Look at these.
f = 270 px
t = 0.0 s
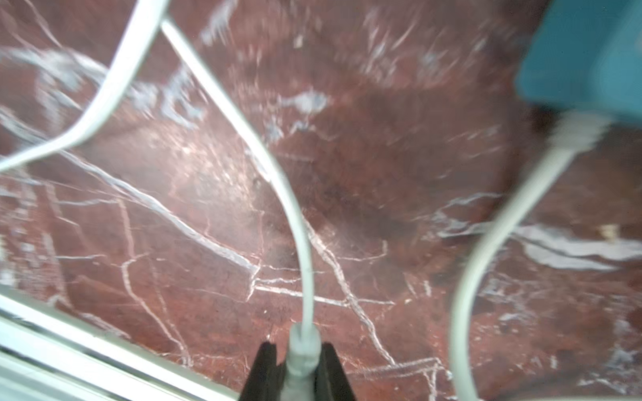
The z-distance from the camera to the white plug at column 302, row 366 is 76 millimetres.
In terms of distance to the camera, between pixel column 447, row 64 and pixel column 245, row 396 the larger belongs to pixel column 447, row 64.
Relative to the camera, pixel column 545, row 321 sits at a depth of 159 millimetres.
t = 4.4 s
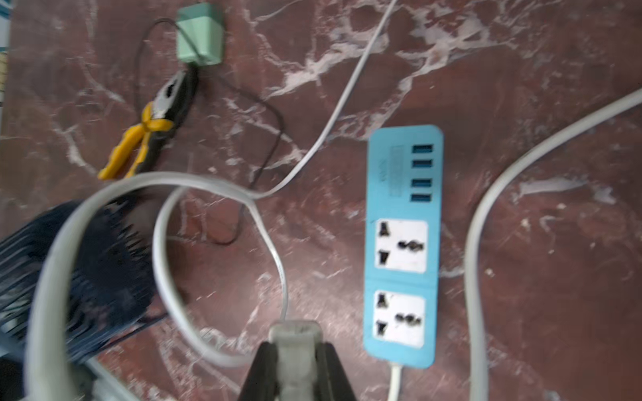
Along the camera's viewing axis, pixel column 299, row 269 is 256 millimetres out.
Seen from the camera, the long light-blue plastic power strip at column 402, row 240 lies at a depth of 199 millimetres.
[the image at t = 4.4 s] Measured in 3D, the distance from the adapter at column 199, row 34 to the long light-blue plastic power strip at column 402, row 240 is 254 millimetres.
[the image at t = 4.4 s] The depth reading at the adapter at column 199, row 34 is 251 millimetres.
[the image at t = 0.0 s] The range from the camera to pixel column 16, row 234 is 127 millimetres.
